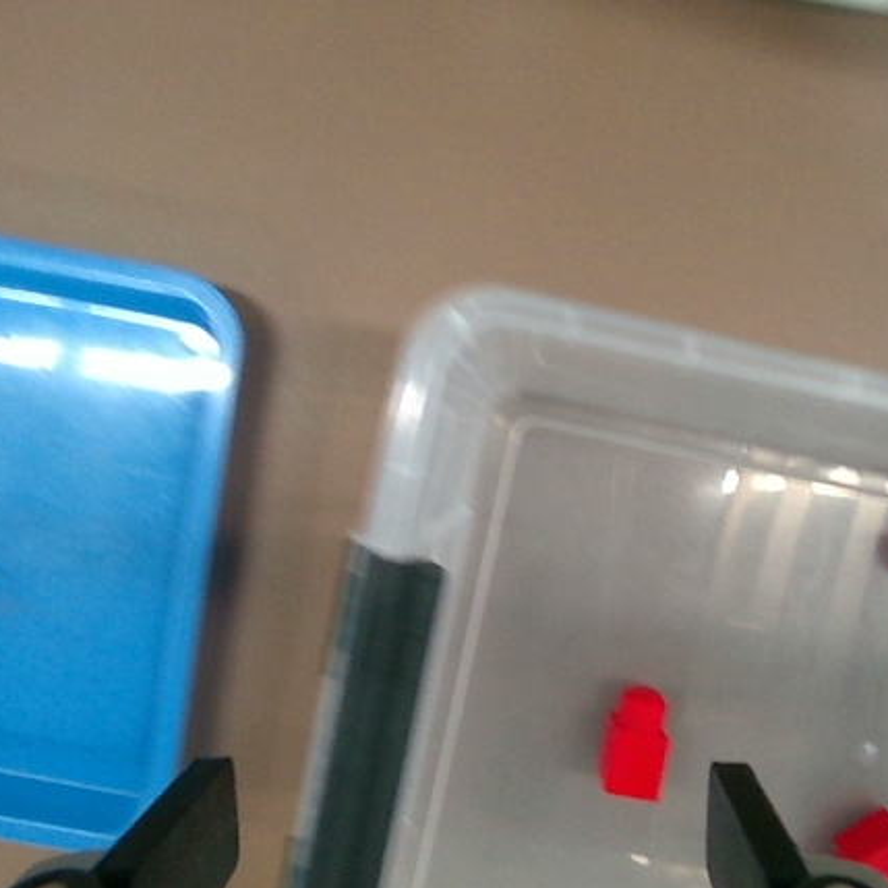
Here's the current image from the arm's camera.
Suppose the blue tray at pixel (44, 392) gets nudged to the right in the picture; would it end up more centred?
yes
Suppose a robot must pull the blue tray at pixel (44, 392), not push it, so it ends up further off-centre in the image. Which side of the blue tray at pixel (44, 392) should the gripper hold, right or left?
left
